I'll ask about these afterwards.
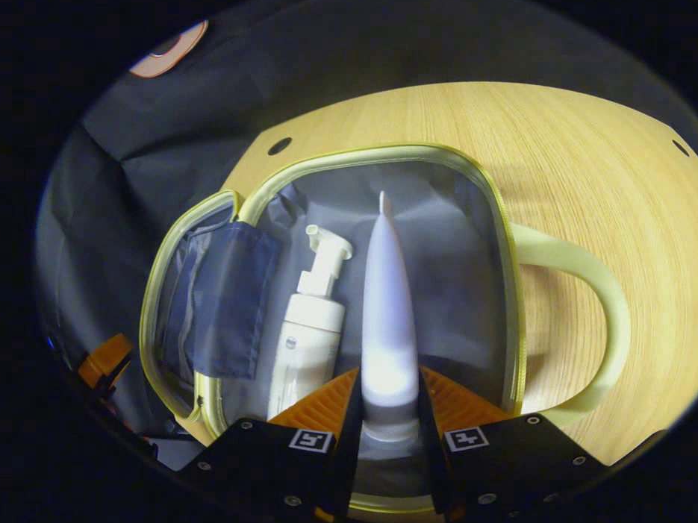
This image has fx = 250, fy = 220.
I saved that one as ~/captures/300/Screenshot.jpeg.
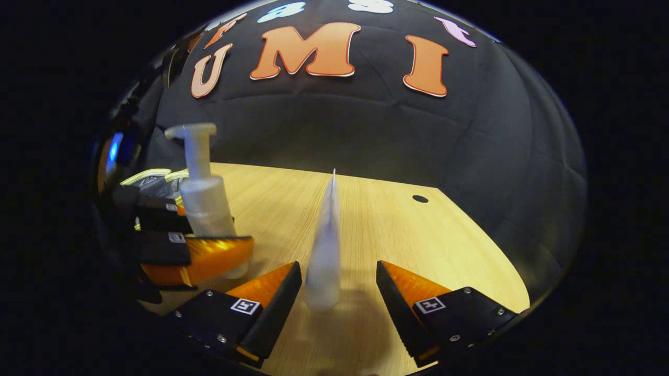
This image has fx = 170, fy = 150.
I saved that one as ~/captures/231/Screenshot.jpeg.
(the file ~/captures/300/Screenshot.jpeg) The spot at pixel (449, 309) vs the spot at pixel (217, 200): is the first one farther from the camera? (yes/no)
no
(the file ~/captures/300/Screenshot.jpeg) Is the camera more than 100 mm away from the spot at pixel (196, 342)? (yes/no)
yes
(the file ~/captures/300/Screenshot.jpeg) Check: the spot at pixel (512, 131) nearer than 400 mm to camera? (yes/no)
yes
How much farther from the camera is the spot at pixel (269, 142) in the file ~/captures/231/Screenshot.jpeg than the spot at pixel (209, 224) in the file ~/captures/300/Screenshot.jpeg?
271 mm
